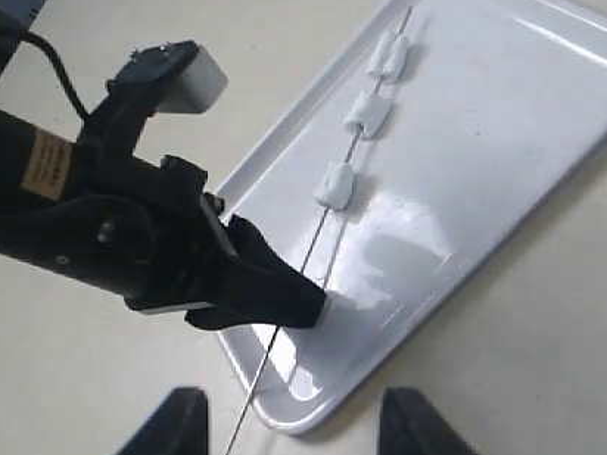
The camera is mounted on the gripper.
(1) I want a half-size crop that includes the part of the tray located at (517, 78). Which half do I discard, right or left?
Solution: Left.
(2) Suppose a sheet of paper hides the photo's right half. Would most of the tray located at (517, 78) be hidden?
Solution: Yes.
